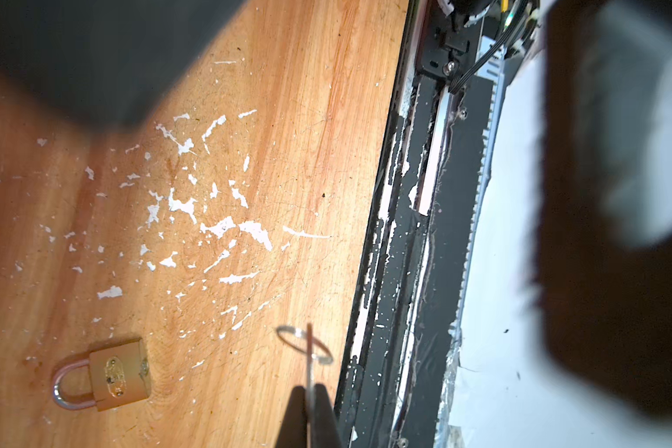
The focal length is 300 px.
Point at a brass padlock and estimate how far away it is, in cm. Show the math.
Location: (120, 379)
Endpoints: (93, 351), (108, 408)
Apparent size = √((108 − 93)² + (408 − 351)²) = 59 px
Physical size ≈ 4.7 cm
Depth = focal length × physical size / apparent size = 300 × 4.7 / 59 = 23.9 cm
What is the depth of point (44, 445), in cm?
25.1
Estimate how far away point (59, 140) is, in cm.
26.1
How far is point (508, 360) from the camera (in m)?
0.354
